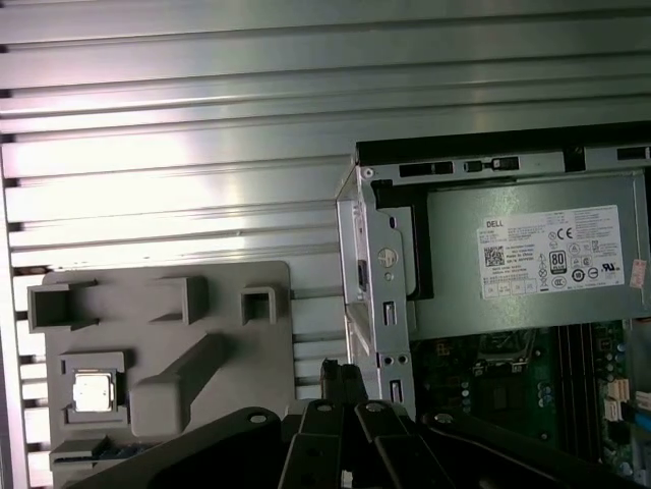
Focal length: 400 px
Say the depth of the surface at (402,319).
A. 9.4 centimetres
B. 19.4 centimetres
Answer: B
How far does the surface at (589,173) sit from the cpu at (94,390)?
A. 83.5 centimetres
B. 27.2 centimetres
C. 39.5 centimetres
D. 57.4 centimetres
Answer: C
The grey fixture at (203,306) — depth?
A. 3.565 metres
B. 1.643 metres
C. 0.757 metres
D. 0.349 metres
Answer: D
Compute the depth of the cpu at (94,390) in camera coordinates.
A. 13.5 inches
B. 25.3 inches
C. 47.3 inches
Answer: A
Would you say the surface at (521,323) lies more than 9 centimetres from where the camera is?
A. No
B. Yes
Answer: B
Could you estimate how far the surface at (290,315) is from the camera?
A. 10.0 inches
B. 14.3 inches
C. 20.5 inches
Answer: B
